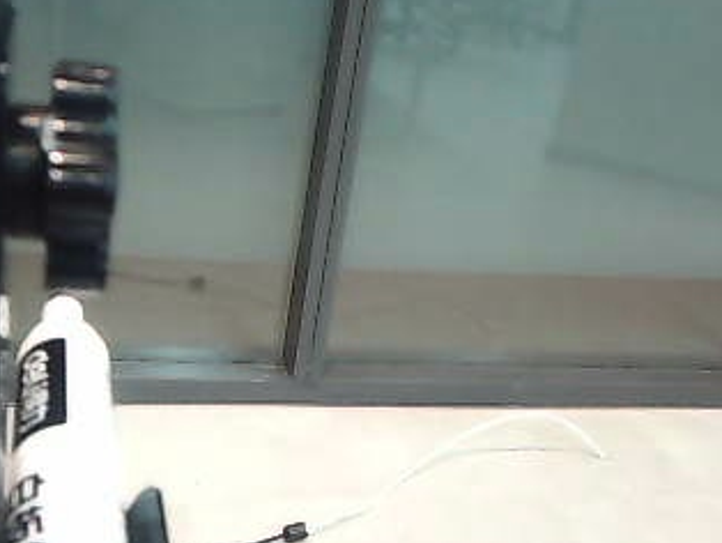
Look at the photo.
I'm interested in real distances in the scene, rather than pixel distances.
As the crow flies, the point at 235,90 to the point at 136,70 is 0.15 m.
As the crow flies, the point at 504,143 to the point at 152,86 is 0.59 m.
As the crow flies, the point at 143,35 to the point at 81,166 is 1.53 m.
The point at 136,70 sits 1.57 m from the camera.
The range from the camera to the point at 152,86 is 1.59 m.
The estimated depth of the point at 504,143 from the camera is 1.77 m.
